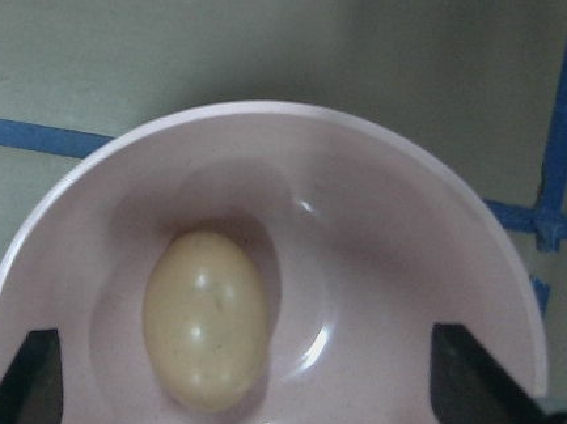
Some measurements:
To drag the pink bowl located at (x=372, y=245) across to the egg, does it go up or down in the image?
down

To reach the pink bowl located at (x=372, y=245), does the egg need to go left or right, judging by the image?
right

Picture the gripper moving 2.4 centimetres forward the way it points: would its fingertips end up past the pink bowl located at (x=372, y=245)? Write 1 for yes and 0 for no.
0

